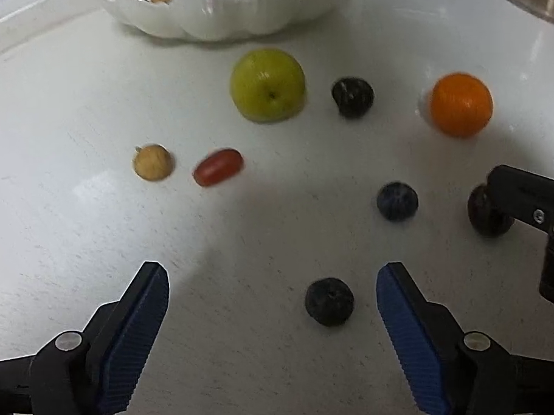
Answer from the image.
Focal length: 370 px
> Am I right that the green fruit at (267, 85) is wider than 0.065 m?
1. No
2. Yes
1. No
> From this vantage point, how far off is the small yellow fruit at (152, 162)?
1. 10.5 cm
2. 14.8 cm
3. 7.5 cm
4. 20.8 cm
4. 20.8 cm
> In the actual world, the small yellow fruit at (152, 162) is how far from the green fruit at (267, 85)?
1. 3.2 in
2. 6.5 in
1. 3.2 in
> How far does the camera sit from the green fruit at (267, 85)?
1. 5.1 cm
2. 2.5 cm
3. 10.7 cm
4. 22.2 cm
4. 22.2 cm
